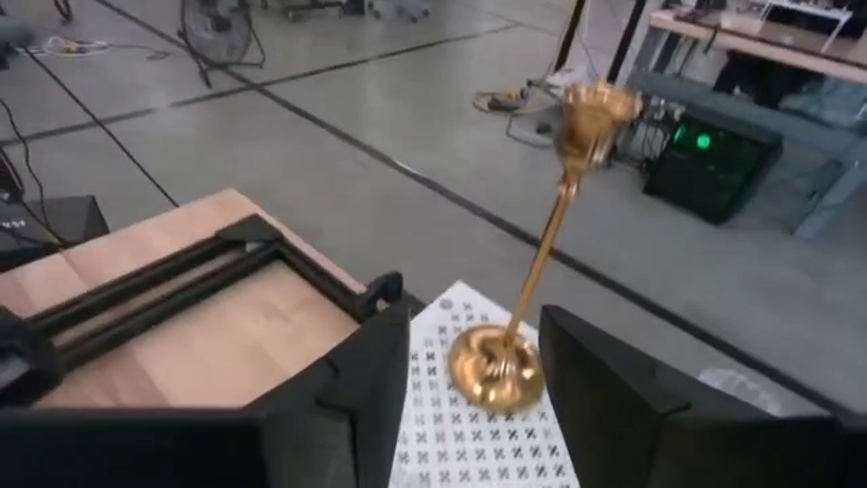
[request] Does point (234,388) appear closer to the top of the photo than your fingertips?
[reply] No.
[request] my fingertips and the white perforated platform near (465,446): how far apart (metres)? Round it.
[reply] 0.16 metres.
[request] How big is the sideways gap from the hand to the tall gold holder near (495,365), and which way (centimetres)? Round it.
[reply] Right by 3 centimetres.
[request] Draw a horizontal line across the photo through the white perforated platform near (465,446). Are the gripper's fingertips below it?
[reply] No.
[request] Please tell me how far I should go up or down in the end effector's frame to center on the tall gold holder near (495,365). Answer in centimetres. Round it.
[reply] Down by 11 centimetres.
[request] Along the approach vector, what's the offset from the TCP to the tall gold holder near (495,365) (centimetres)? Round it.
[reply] 13 centimetres.
